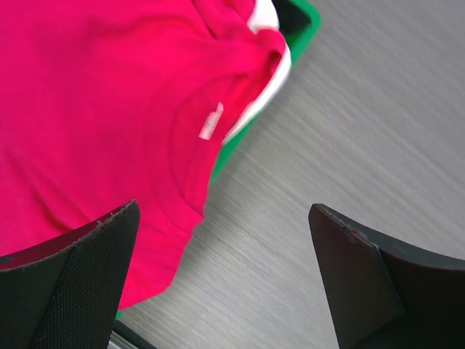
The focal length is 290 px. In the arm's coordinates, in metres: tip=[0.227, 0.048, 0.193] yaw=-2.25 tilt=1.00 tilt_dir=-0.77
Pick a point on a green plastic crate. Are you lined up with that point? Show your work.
Green plastic crate: pixel (229, 153)
Where the gripper would land if lowered straight down: (205, 210)
Error right in the image ≈ 0.019 m
Error up in the image ≈ 0.054 m
Image right, in the arm's axes = (cos(yaw), sin(yaw)) = (cos(-2.25), sin(-2.25)) = (-0.628, -0.778)
Image up, in the arm's axes = (-sin(yaw), cos(yaw)) = (0.778, -0.628)
Move = error right * image right + error up * image up = 0.019 * (-0.628, -0.778) + 0.054 * (0.778, -0.628) = (0.030, -0.049) m
Goal = tip + move = (0.227, 0.048) + (0.030, -0.049) = (0.257, -0.001) m
Distance to move = sqrt(0.030^2 + (-0.049)^2) = 0.057 m
Lined up (within 0.02 m)? 0.057 >= 0.02, so no
